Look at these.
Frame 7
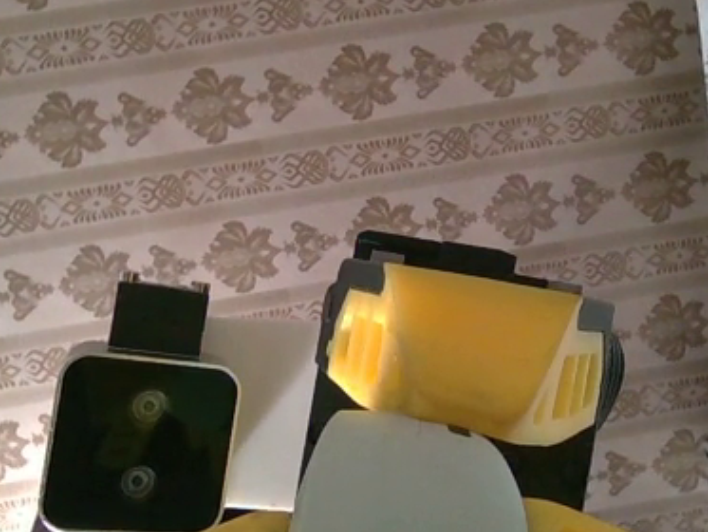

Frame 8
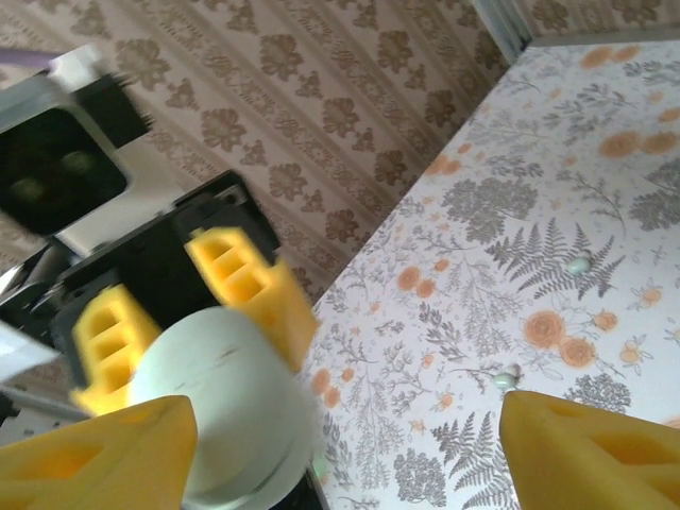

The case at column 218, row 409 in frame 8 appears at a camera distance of 3.9 inches.
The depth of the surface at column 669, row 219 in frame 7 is 28.0 inches.
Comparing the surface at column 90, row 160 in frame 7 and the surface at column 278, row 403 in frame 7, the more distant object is the surface at column 90, row 160 in frame 7.
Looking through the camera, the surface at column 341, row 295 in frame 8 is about 27.6 inches away.
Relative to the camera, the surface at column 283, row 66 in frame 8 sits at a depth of 25.2 inches.
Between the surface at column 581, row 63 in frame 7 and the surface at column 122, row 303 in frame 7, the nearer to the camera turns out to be the surface at column 122, row 303 in frame 7.
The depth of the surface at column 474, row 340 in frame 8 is 18.8 inches.
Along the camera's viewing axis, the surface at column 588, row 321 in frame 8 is 15.7 inches out.
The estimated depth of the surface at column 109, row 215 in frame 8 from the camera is 7.0 inches.
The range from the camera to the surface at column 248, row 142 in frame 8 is 26.2 inches.
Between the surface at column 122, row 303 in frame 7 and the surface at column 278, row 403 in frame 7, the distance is 1.8 inches.
